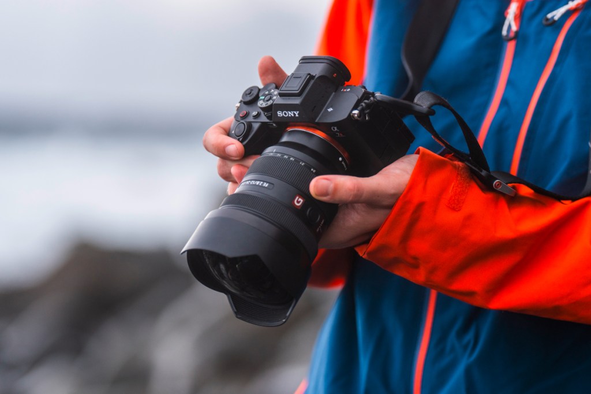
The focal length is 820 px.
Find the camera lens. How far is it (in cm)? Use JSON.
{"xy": [269, 227], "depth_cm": 53.3}
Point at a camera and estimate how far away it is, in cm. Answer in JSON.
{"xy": [281, 179], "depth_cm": 56.1}
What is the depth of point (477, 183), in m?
0.537
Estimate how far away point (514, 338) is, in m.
0.554
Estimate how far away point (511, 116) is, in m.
0.577
